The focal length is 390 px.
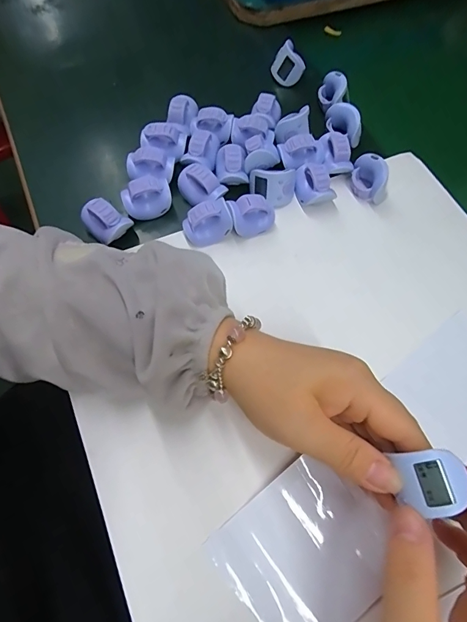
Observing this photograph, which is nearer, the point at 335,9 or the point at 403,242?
the point at 403,242

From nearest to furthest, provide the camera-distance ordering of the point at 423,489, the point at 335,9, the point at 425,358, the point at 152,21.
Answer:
the point at 423,489 < the point at 425,358 < the point at 335,9 < the point at 152,21

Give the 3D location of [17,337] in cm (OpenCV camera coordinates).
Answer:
(-13.2, 1.6, 23.6)

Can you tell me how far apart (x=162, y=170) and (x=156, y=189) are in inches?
1.11

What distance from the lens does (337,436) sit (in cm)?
19.8

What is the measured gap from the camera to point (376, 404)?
203mm

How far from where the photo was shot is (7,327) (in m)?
0.23

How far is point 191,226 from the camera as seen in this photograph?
1.029 ft

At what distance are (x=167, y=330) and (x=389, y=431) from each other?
5.15 inches

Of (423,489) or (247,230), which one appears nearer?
(423,489)

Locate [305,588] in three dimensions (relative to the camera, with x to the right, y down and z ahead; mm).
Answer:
(44, 169, 235)

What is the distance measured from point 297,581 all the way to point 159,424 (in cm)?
12.9

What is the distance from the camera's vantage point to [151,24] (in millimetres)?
541

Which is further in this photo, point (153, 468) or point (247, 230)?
point (247, 230)

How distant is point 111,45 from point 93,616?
67.8cm

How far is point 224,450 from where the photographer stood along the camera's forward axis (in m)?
0.26

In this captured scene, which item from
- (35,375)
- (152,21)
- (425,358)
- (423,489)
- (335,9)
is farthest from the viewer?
(152,21)

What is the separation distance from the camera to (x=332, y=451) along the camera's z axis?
199 mm

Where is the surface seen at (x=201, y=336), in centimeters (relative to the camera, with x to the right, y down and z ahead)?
(-1.9, 1.5, 22.7)

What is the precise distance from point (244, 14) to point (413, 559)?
538mm

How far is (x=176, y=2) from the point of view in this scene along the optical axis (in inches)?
19.96

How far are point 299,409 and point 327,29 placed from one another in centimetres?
49.3

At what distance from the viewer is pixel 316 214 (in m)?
0.34
